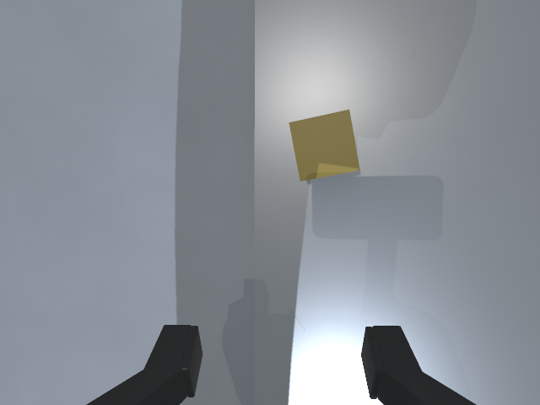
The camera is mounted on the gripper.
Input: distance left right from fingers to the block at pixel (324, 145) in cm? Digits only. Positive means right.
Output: 2.1
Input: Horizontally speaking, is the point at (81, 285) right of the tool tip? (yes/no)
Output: No
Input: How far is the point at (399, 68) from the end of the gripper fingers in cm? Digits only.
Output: 15.1
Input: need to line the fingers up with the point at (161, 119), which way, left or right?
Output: left
